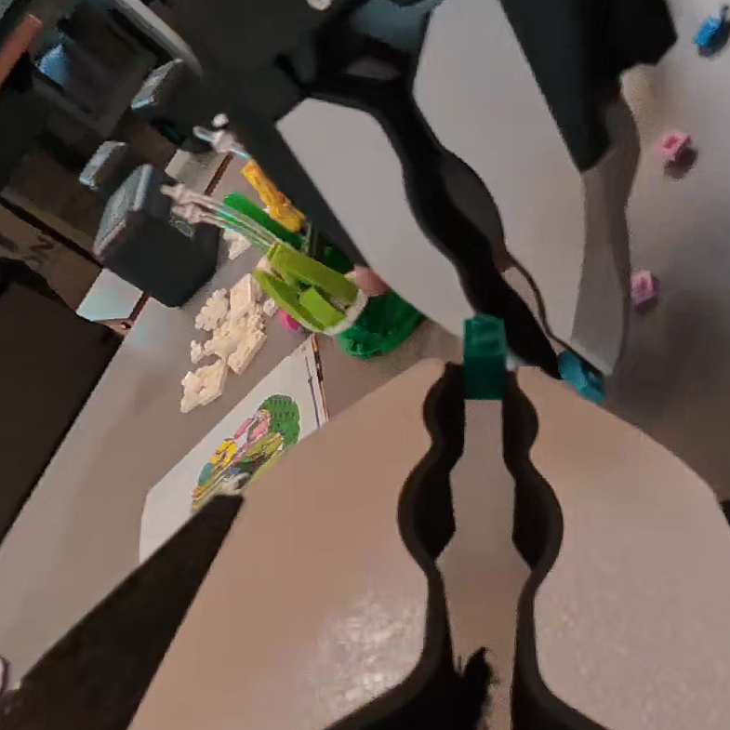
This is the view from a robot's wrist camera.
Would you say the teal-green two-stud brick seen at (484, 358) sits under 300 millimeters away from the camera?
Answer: Yes
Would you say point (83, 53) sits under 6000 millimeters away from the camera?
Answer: Yes
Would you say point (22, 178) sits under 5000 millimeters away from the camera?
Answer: Yes
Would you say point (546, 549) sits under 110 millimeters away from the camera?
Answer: Yes
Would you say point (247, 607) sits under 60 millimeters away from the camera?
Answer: No
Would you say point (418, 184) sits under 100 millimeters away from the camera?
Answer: No
